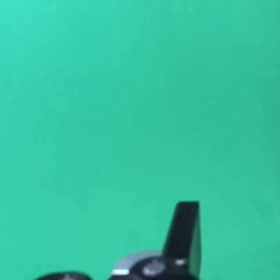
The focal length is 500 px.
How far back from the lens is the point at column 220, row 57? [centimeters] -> 52.4 cm.
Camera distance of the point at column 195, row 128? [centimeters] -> That's 53.1 cm.
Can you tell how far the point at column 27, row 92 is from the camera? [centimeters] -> 58.6 cm, roughly.
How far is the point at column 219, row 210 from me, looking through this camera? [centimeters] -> The camera is 52.2 cm from the point at column 219, row 210.
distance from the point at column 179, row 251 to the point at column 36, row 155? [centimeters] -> About 47.2 cm.
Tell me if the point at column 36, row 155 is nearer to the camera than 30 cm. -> No.
